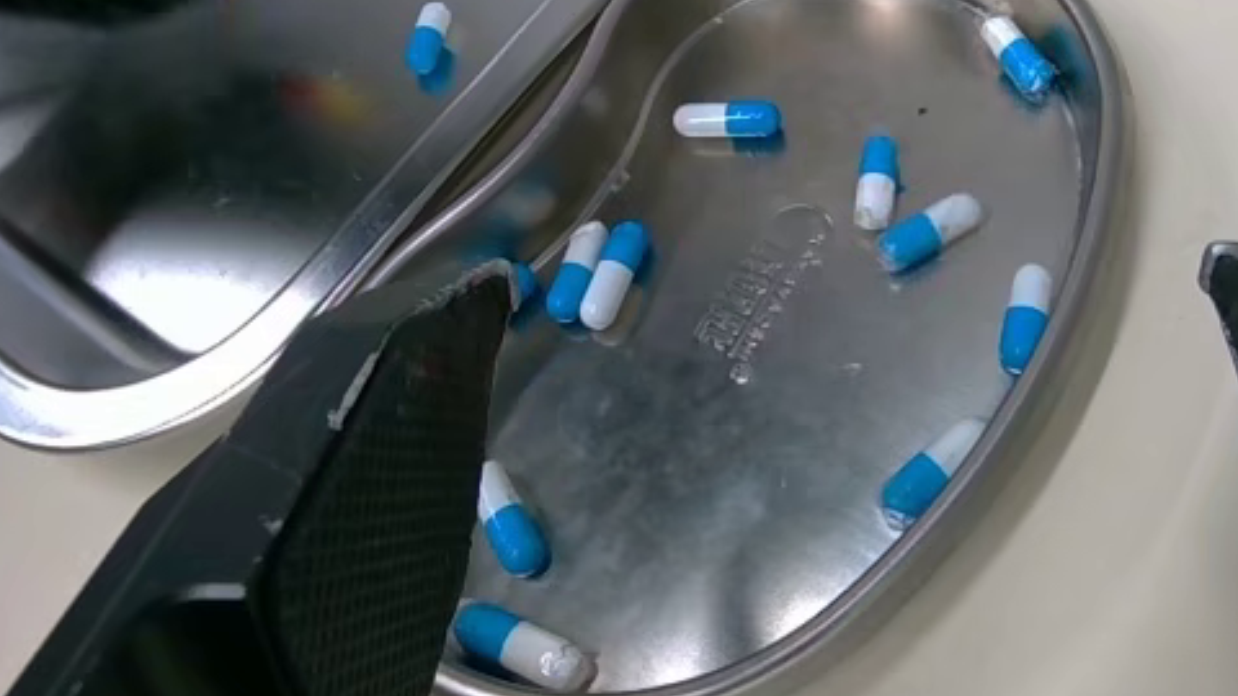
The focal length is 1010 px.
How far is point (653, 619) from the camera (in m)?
0.160
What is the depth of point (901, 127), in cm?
20.7
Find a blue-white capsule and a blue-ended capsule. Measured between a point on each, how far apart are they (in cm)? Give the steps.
Blue-white capsule: at (953, 217), depth ≈ 18.9 cm
Blue-ended capsule: at (746, 117), depth ≈ 20.9 cm
Gap across the image ≈ 4.4 cm
Depth gap = 20.9 − 18.9 = 2.0 cm
Distance = √(gap across the image² + depth gap²) = √(4.4² + 2.0²) = 4.8 cm
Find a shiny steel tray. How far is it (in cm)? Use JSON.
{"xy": [705, 449], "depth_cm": 17.7}
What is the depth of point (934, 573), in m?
0.156
